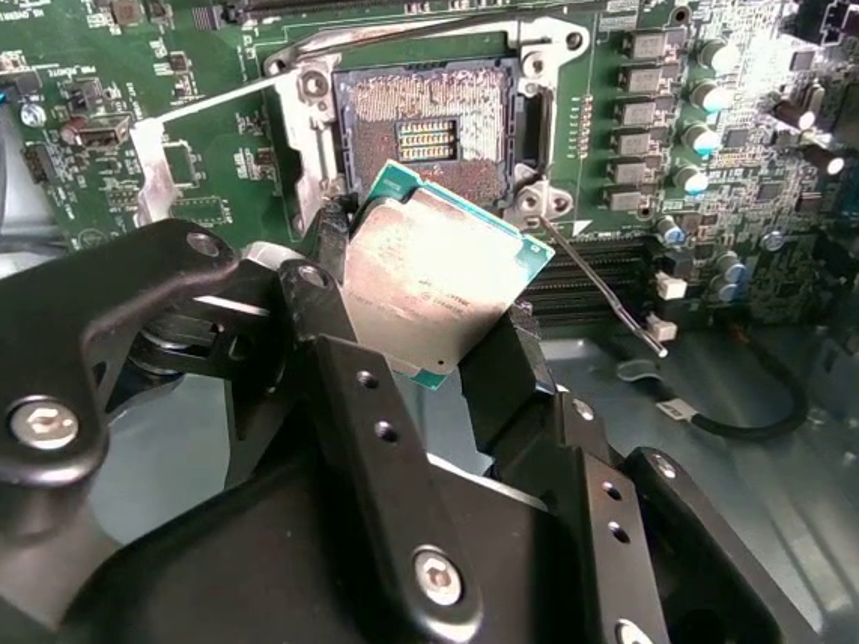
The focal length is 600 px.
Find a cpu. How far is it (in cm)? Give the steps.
Pixel: (440, 283)
Edges: (349, 239), (493, 319)
Span in pixels = sqrt((493 - 349)^2 + (319 - 239)^2) = 165 px
Real span: about 4.0 cm
Depth = focal length * real span / span in pixels = 600 * 4.0 / 165 = 14.5 cm
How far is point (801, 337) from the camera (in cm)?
23.8
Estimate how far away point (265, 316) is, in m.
0.11
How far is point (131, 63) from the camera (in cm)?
19.3
